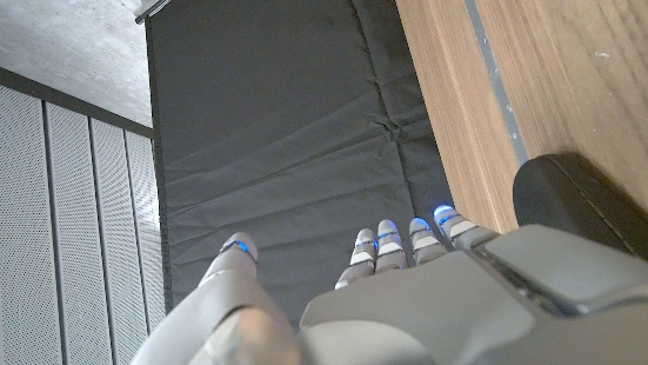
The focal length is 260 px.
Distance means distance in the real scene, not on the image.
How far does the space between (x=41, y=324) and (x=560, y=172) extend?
1597 millimetres

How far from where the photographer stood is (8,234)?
976 mm

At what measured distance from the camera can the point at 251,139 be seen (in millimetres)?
782

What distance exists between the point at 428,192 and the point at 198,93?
778 mm

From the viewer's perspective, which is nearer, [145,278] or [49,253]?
[49,253]

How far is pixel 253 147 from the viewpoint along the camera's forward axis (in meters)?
0.775

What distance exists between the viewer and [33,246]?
40.68 inches

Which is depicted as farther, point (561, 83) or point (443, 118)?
point (443, 118)

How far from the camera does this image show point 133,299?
1349mm

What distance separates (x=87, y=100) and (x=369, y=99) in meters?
1.611

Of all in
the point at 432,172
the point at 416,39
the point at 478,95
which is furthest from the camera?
the point at 432,172

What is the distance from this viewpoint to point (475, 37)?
27.5 centimetres

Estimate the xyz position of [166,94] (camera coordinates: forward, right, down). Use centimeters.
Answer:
(94.2, -56.2, -28.3)

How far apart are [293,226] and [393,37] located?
497 millimetres

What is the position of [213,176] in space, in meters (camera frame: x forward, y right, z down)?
(0.807, -0.344, -0.016)

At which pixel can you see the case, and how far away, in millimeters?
(582, 203), 150 millimeters

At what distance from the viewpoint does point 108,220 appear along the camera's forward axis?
4.457 ft

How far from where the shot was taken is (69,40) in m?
1.095
